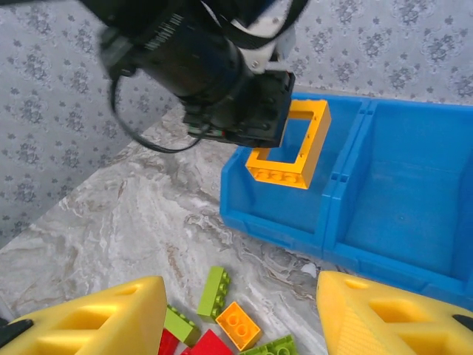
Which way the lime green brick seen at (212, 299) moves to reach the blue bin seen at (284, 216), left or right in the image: right.
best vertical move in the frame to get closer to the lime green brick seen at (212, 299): down
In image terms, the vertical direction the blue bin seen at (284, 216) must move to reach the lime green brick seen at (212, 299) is down.
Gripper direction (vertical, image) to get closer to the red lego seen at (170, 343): down.
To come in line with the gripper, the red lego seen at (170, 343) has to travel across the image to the right.
